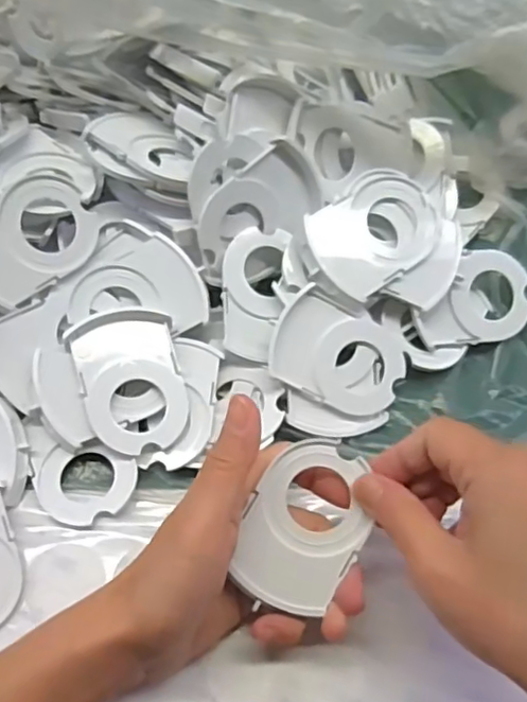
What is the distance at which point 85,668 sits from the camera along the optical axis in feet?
0.762

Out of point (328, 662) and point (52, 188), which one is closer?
point (328, 662)

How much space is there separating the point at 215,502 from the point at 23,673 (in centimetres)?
10.2

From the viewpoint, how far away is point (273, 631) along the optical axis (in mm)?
268

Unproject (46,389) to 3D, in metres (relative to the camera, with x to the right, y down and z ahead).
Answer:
(-0.117, 0.022, 0.331)

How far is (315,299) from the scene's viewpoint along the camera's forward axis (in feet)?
1.195

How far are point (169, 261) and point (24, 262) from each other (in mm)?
79

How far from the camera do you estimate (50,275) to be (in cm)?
35.5

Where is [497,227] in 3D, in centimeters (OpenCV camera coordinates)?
(15.4, -7.8, 44.5)

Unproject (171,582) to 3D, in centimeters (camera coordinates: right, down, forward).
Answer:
(-3.6, 9.1, 23.3)

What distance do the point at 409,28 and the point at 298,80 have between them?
9.6 cm

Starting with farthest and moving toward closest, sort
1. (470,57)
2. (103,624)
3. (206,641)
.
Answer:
(470,57) > (206,641) > (103,624)

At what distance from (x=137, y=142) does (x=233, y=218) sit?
7.1cm

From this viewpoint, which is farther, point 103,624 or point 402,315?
point 402,315

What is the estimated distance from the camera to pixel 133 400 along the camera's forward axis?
34.1 centimetres

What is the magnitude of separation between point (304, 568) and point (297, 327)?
13.7 centimetres

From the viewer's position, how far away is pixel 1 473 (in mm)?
315

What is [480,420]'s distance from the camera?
368 mm

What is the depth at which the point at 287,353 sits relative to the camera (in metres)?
0.353

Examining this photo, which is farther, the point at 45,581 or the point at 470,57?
the point at 470,57

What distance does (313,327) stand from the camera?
0.360m

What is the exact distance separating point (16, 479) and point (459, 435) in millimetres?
220

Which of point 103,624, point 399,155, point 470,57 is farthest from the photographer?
point 399,155
